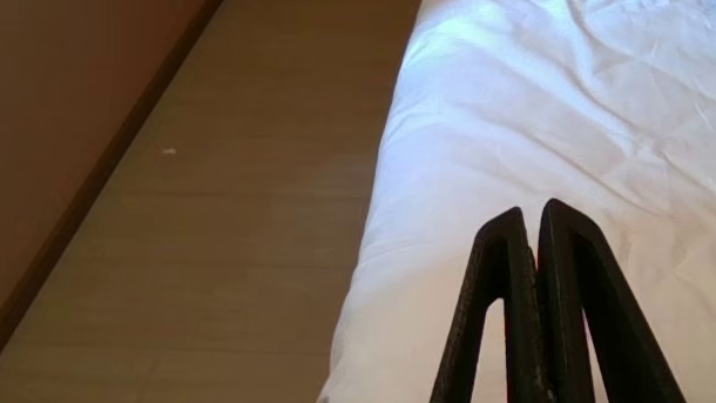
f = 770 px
Check if the spot at pixel (152, 283) is closer to camera than the spot at pixel (418, 73). Write 1 for yes and 0 for no. Answer: 0
Determine whether the spot at pixel (42, 340) is positioned at a distance of less than 1.7 meters from the camera. Write 1 for yes and 0 for no. Answer: 1
How far does the spot at pixel (44, 402) lie from the point of view of this shot in m? Leave out the unit. Answer: 1.2
What is the distance between the camera and the spot at pixel (249, 400) in m? Leave out the unit. Answer: 1.2
Of the spot at pixel (295, 20) and the spot at pixel (303, 310), which is a longer way from the camera? Answer: spot at pixel (295, 20)
How far do you reckon the spot at pixel (152, 283) is from the spot at pixel (249, 400) in m? Leave out the unit. Answer: 0.3
